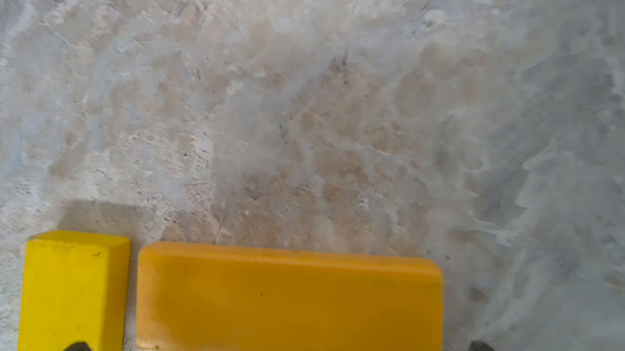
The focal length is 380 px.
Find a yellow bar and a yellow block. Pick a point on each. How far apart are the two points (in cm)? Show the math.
Yellow bar: pixel (74, 290), depth ≈ 12.0 cm
Yellow block: pixel (309, 309), depth ≈ 11.2 cm
Difference across the image ≈ 7.4 cm
Depth difference = 12.0 - 11.2 = 0.8 cm
Distance = √(difference across the image² + depth difference²) = √(7.4² + 0.8²) = 7.4 cm
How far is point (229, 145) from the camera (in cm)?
13.3
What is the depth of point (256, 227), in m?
0.13
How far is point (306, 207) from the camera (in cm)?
13.0
